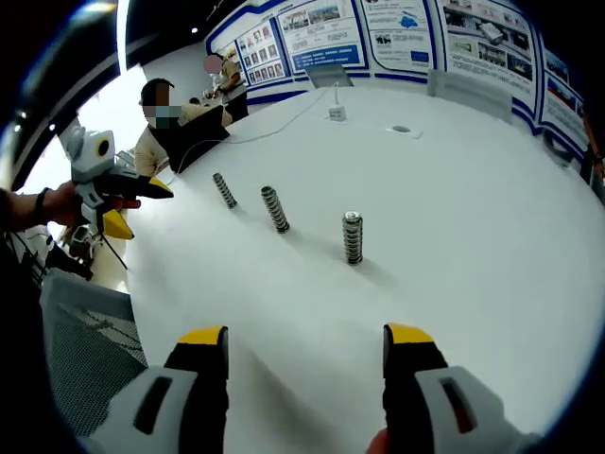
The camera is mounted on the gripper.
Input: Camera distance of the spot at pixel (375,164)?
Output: 28.5cm
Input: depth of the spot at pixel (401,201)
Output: 22.1cm
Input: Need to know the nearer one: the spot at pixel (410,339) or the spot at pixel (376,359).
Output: The spot at pixel (410,339)
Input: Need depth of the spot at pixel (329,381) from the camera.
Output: 11.8cm
